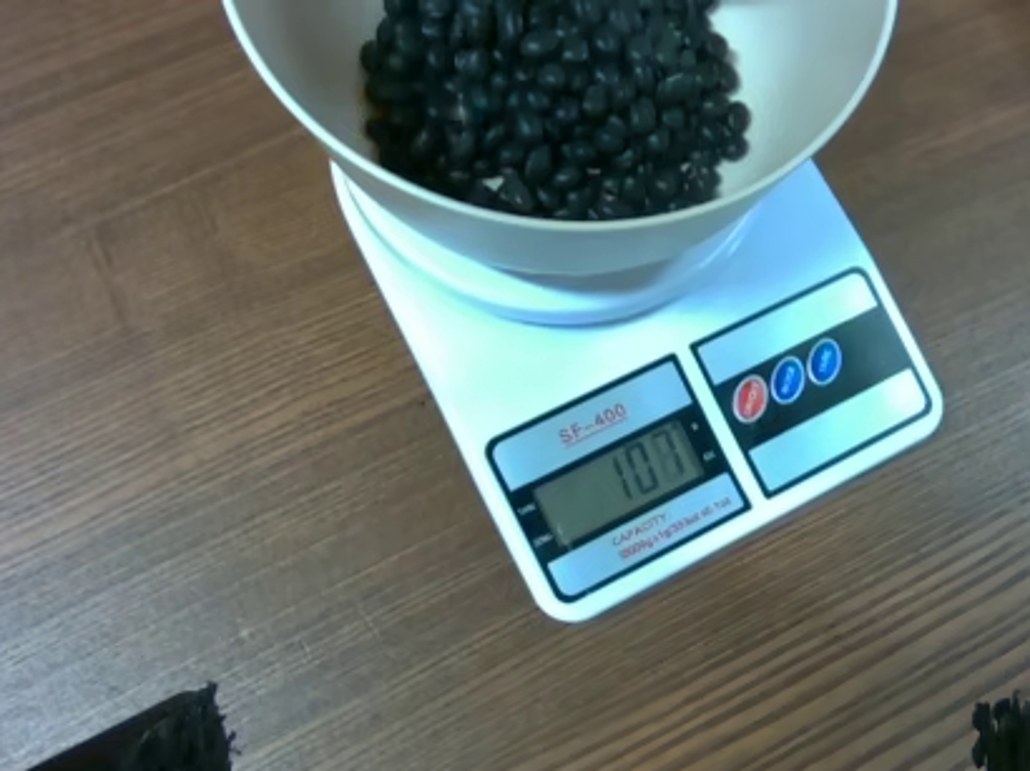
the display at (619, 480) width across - 1.9 cm.
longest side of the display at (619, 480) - 4.9 cm.
